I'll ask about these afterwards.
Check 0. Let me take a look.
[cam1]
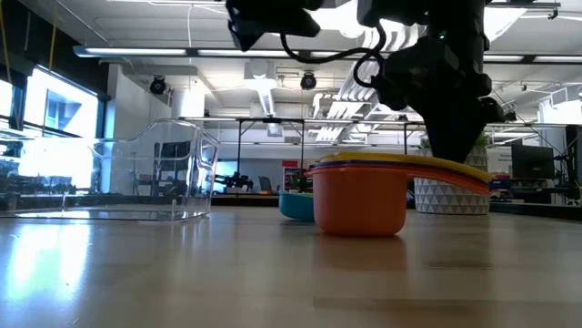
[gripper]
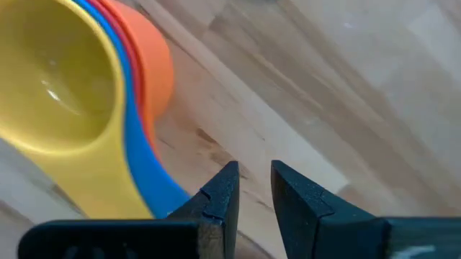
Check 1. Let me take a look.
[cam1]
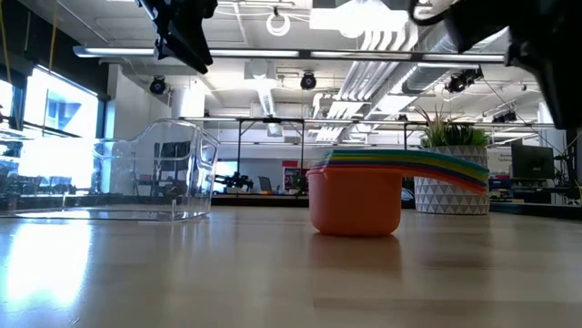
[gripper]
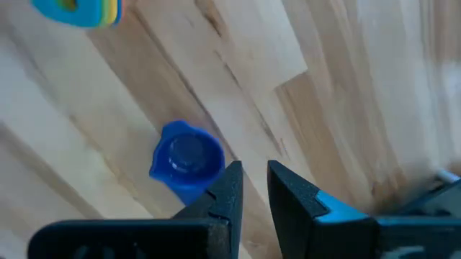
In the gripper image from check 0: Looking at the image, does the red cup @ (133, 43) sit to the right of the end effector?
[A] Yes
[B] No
B
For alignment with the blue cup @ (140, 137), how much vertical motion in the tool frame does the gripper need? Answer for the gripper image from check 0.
0.7 inches up
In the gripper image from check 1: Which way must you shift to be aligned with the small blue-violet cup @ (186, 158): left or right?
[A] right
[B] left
B
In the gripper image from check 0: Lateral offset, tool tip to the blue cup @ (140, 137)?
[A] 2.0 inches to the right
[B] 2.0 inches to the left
B
